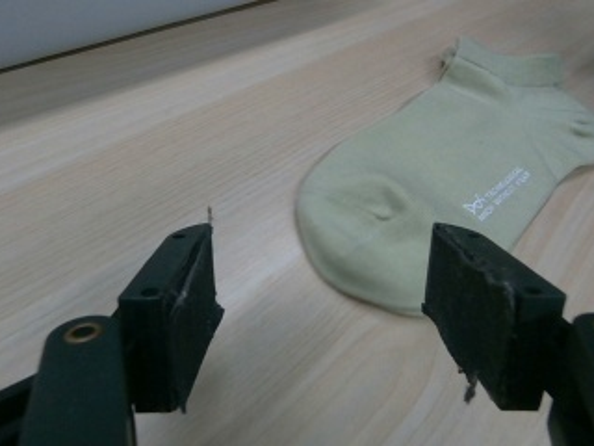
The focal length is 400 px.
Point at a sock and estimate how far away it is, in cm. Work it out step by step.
Pixel: (463, 162)
Edges: (393, 114), (509, 247)
Apparent size = sqrt((509 - 393)^2 + (247 - 114)^2) = 176 px
True size ≈ 8.2 cm
Distance from the camera = focal length * true size / apparent size = 400 * 8.2 / 176 = 18.6 cm
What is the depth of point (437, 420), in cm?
12.4
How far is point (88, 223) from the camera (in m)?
0.14
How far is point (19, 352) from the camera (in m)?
0.11
